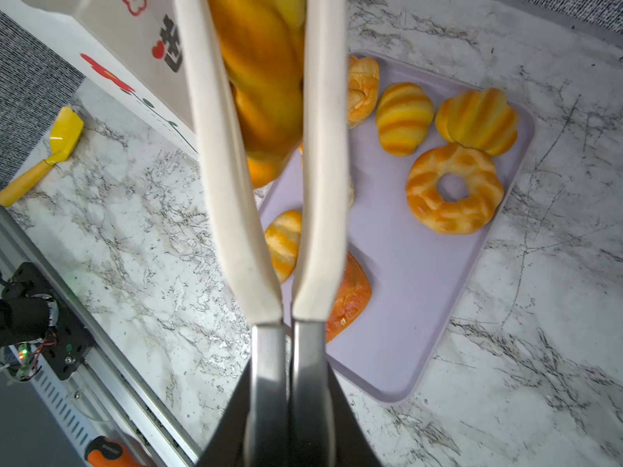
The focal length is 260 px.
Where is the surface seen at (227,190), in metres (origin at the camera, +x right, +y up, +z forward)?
(-0.020, 0.009, 0.059)

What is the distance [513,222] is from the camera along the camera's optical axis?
334 mm

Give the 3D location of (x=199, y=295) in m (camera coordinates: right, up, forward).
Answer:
(-0.166, -0.085, 0.377)

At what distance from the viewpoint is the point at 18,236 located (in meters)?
0.441

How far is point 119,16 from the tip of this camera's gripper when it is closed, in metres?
0.212

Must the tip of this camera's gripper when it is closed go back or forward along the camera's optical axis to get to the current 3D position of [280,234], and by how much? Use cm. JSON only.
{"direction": "forward", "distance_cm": 23.8}

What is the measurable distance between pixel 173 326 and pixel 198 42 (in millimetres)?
402

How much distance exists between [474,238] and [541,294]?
8.7 cm

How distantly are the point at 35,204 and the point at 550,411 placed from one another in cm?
81.2

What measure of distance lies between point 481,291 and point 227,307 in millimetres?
326

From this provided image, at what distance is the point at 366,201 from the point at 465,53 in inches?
9.43

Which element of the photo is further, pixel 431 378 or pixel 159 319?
pixel 159 319

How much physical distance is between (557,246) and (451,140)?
164 millimetres

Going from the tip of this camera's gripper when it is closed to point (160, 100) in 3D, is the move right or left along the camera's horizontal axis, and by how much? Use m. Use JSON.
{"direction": "left", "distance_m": 0.115}

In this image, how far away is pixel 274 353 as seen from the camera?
0.064m

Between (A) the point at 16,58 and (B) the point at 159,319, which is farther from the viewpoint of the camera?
(A) the point at 16,58

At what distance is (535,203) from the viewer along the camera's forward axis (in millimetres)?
334

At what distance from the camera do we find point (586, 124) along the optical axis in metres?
0.339

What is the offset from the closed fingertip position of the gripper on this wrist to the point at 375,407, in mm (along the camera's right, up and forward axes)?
(82, -144, 226)

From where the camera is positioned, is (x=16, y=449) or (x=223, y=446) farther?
(x=16, y=449)

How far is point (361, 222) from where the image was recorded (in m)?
0.357

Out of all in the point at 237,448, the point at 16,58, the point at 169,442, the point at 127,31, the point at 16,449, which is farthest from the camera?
the point at 16,58

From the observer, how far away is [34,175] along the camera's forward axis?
43.9 centimetres

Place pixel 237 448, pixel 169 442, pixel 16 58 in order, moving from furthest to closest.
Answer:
pixel 16 58, pixel 169 442, pixel 237 448

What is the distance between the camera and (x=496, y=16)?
377mm

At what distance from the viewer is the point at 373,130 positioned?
374 mm

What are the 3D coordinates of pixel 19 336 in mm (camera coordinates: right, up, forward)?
(-426, -141, 352)
